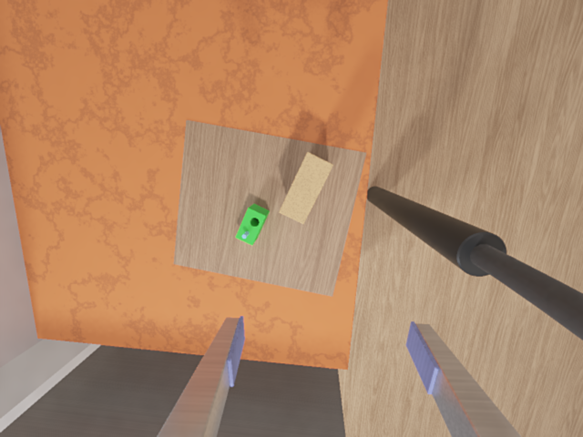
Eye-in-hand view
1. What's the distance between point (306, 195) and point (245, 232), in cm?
Roughly 15.9 cm
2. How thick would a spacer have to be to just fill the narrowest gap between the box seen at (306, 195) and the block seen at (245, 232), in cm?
Roughly 4.3 cm
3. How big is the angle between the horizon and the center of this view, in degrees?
Roughly 77 deg
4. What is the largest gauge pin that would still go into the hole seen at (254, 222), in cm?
Roughly 1.8 cm
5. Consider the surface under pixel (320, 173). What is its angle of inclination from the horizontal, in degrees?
Roughly 0 deg
